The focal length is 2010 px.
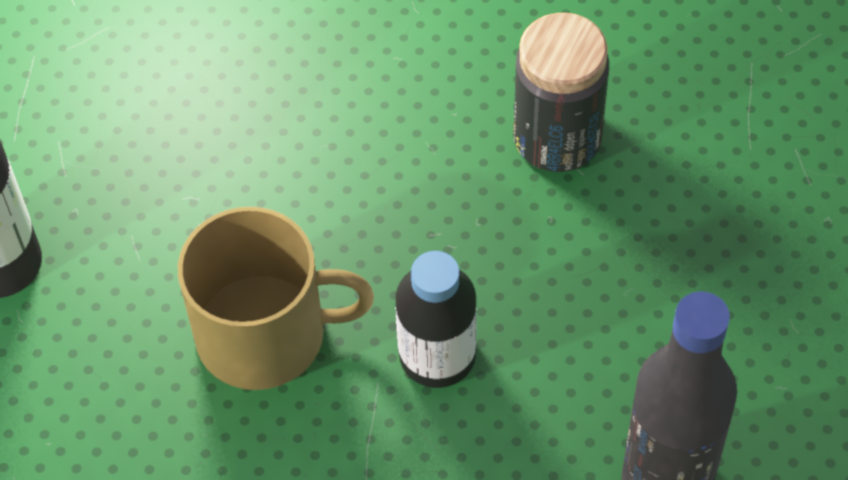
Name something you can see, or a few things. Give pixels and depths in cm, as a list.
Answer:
- jar [560,92]: 135.0 cm

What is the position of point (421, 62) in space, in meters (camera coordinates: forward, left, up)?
(1.489, 0.002, 0.131)

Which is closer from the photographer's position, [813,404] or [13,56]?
[813,404]

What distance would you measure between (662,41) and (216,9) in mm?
335

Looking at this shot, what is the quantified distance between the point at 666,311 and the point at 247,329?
0.972 feet

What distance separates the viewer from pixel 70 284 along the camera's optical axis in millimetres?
1401

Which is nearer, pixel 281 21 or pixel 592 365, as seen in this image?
pixel 592 365

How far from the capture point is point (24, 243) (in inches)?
53.79

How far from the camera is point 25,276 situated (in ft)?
4.564

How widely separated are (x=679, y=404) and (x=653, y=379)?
22 millimetres

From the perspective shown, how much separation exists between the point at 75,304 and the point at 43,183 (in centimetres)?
10.4

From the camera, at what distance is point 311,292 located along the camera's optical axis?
1.303 meters

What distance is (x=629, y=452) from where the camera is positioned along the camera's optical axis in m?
1.264

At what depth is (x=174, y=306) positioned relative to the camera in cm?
139.1

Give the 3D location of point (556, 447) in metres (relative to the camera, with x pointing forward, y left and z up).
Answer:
(1.333, -0.088, -0.137)

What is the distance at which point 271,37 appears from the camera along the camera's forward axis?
150.3 cm

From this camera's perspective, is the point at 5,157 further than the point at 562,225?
No

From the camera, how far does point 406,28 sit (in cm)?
150.5
